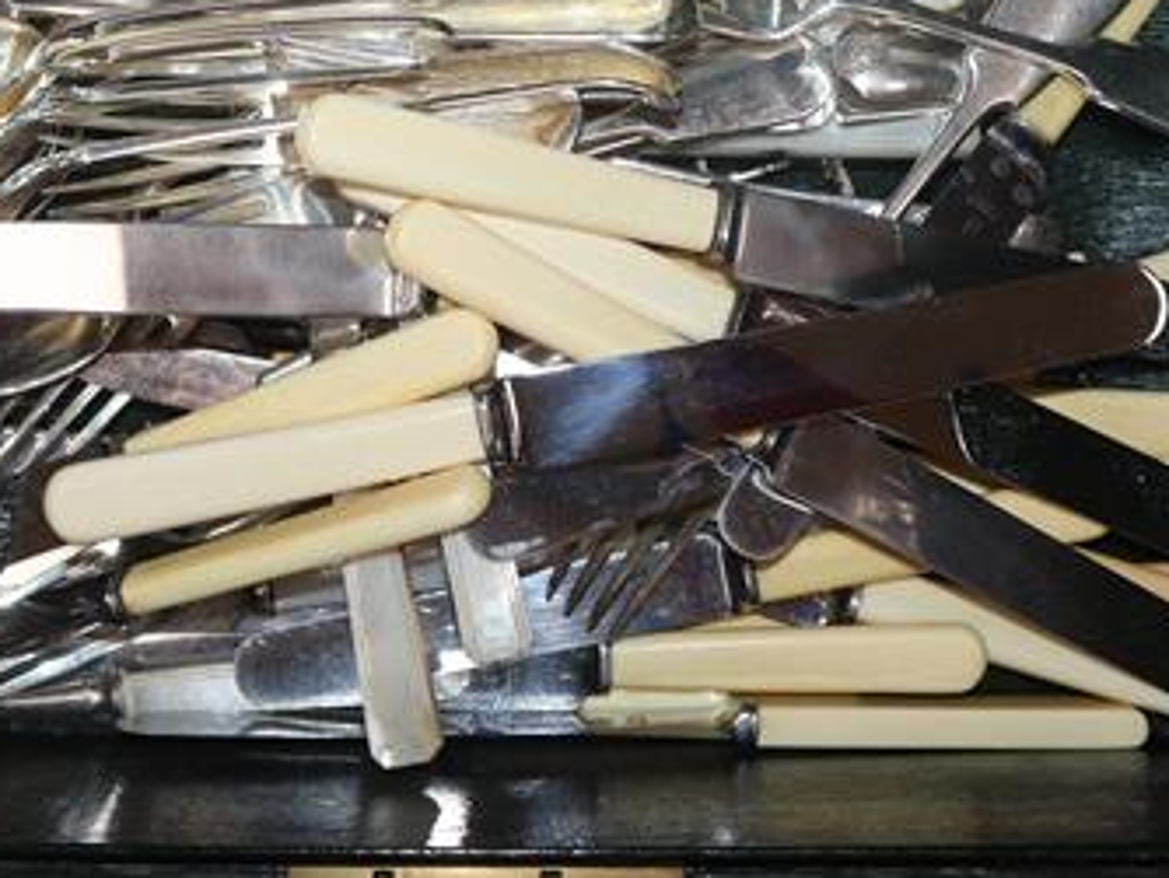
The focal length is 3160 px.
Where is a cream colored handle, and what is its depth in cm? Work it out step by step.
Location: (260, 470)
Edge pixels: (47, 512), (481, 428)
Apparent size = sqrt((481 - 47)^2 + (512 - 428)^2) = 442 px
Real size ≈ 9.6 cm
Distance from the camera = focal length * real size / apparent size = 3160 * 9.6 / 442 = 68.6 cm
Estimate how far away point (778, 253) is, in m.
0.698
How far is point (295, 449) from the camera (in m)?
0.684
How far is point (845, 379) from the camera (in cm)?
68.3
